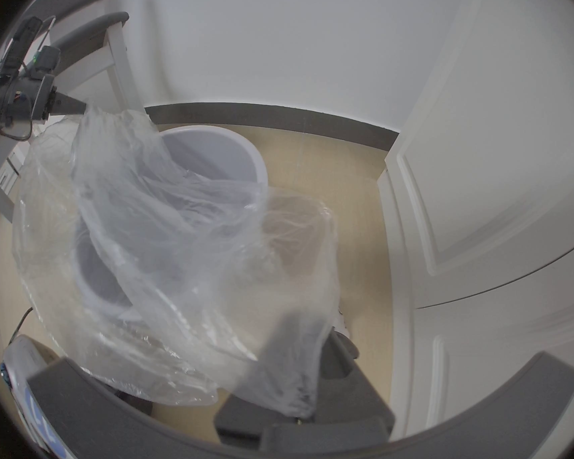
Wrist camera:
Compare the depth of the spot at pixel column 371, row 318 and the spot at pixel column 345, row 249. Which is farther?
spot at pixel column 345, row 249
Can you tell if the spot at pixel column 380, row 83 is closer to the camera than the spot at pixel column 415, row 120? Reply YES or NO.
NO
What's the depth of the spot at pixel column 425, row 109 in this frame (cm)? Number only.
24.1
Is it more than 31cm from the camera to the spot at pixel column 269, row 147? Reply YES or NO.
YES
What's the z-distance of the spot at pixel column 399, row 182 from the camera (cm)? Number only.
34.2
Not the pixel distance, the real one: how far is the spot at pixel column 425, row 109 from the spot at pixel column 345, row 249 (cm)? Number only.
35.7
